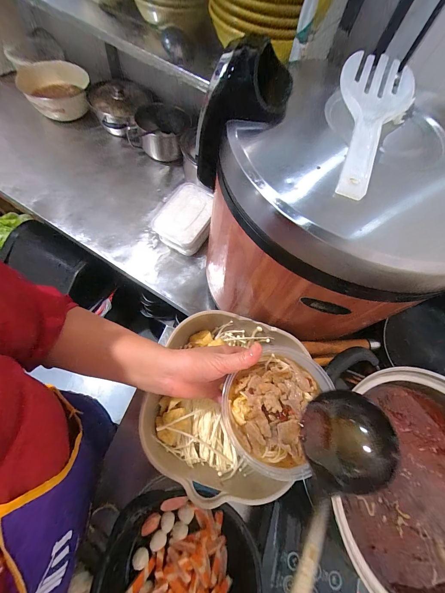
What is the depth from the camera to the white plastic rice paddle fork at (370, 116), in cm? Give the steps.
Edge pixels: (362, 50), (355, 200)
Physical span parallel to the image plane ≈ 17.3 cm
Apparent span = √((362 - 355)² + (200 - 50)²) = 150 px
Focal length ≈ 240 px
Distance from the camera = focal length × physical span / apparent span = 240 × 17.3 / 150 = 27.7 cm
